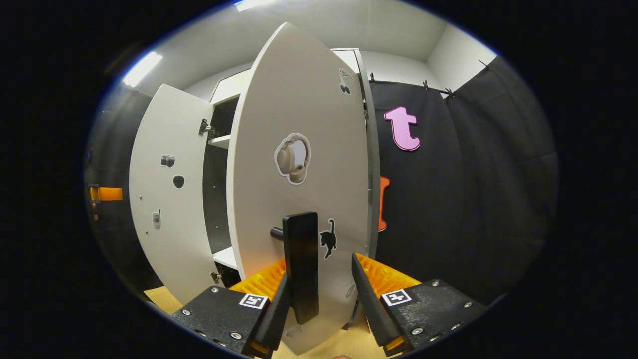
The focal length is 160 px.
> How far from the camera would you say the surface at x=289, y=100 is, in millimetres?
148 mm
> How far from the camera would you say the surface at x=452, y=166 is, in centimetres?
62.3 cm
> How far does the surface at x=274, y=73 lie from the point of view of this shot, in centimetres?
12.8 cm
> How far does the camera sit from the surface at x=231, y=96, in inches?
15.6 in
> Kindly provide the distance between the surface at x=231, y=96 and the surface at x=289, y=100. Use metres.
0.432 m
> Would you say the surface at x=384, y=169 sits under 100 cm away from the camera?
yes
